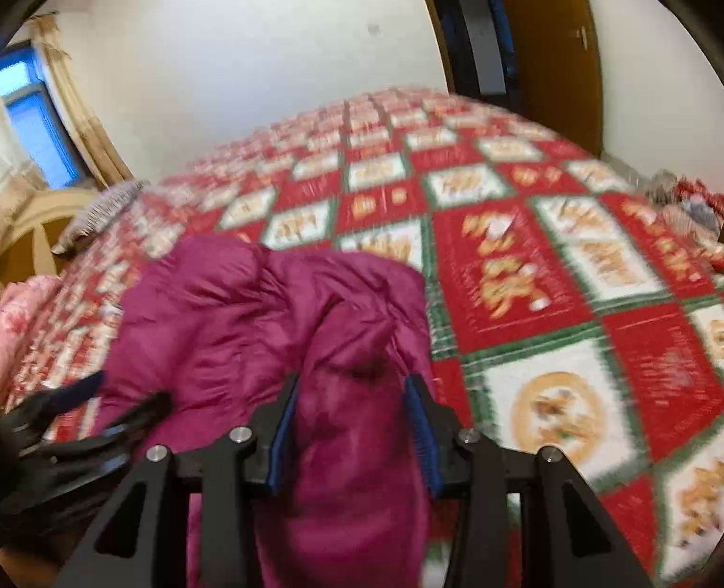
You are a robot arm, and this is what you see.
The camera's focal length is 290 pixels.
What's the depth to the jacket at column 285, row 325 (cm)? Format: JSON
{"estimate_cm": 16.7}
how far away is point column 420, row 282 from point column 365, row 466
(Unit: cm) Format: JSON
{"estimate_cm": 11.9}
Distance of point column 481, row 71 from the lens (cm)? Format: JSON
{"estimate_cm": 260.8}
